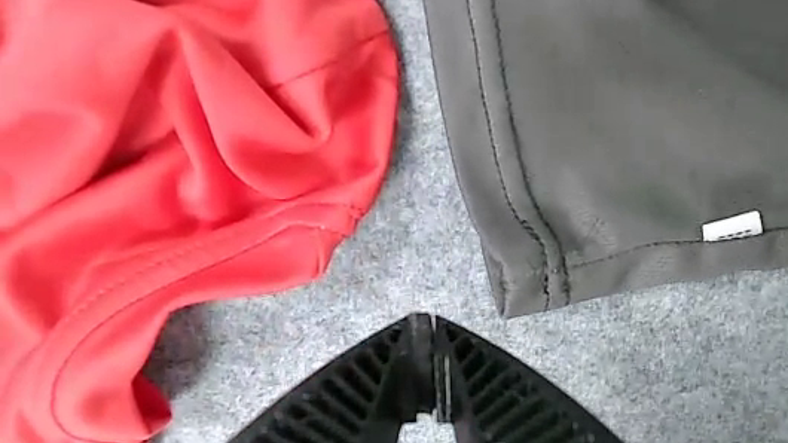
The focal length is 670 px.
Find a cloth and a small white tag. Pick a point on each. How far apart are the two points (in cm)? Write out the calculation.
Cloth: at (235, 201), depth ≈ 19.4 cm
Small white tag: at (745, 225), depth ≈ 20.6 cm
Gap across the image ≈ 15.1 cm
Depth gap = 20.6 - 19.4 = 1.2 cm
Distance = √(gap across the image² + depth gap²) = √(15.1² + 1.2²) = 15.1 cm
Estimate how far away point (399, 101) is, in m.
0.20
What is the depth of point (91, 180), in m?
0.19
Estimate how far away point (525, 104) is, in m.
0.20
